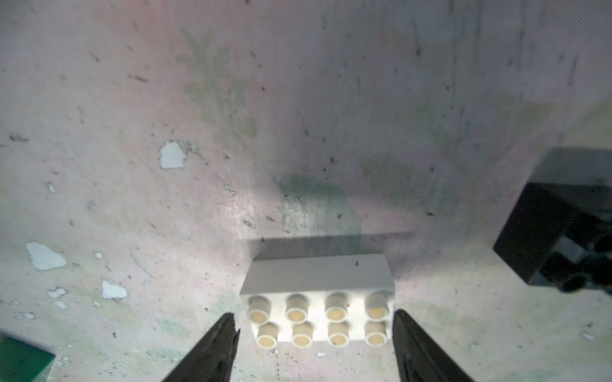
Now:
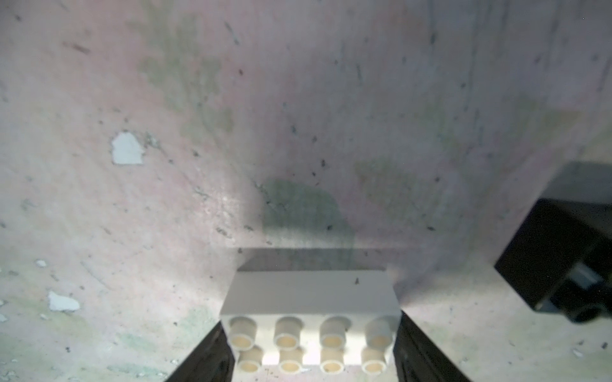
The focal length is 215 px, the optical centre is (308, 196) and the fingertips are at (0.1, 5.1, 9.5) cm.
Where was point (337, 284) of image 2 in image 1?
[340, 266]
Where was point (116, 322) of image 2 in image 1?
[156, 308]
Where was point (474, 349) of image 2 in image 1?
[483, 332]
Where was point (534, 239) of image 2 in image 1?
[526, 219]
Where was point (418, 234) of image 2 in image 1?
[418, 219]
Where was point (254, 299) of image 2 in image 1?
[269, 281]
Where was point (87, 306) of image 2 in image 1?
[132, 293]
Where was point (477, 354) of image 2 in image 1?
[486, 337]
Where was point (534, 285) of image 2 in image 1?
[527, 261]
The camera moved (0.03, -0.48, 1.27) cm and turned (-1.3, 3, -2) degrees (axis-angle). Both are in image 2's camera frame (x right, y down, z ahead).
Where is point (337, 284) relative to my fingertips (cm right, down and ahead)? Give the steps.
Same point in image 1: (340, 266)
Lens distortion: small
Without the rotation = (340, 266) rotated by (1.3, -3, 2) degrees = (326, 261)
Disparity in y = 261 - 284 = -23 px
Pixels from centre = 261 - 196 = 65 px
Depth = (focal length * move down - pixels from centre * move ahead) / disparity = (215 * (-0.48) - 65 * 1.27) / (-23) = (-103.2 - 82.55) / (-23) = -185.75 / (-23) = 8.1 cm
Right of the camera ~ 1.1 cm
Down from the camera ~ 3.1 cm
Offset = (right, down, depth) - fingertips = (1.1, 3.1, 8.1) - (0.1, 5.1, 9.5) = (1.0, -2.0, -1.4) cm
If I closed now, would that point be between the fingertips? no
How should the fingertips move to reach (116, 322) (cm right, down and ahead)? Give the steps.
Same point in image 1: (156, 308)
Lens distortion: small
Without the rotation = (156, 308) rotated by (1.3, -3, 2) degrees = (136, 301)
Disparity in y = 301 - 322 = -21 px
Pixels from centre = 301 - 196 = 105 px
Depth = (focal length * move down - pixels from centre * move ahead) / disparity = (215 * (-0.48) - 105 * 1.27) / (-21) = (-103.2 - 133.35) / (-21) = -236.55 / (-21) = 11.3 cm
Right of the camera ~ -10.2 cm
Down from the camera ~ 6.2 cm
Offset = (right, down, depth) - fingertips = (-10.2, 6.2, 11.3) - (0.1, 5.1, 9.5) = (-10.3, 1.1, 1.8) cm
If I closed now, would that point be between the fingertips? no
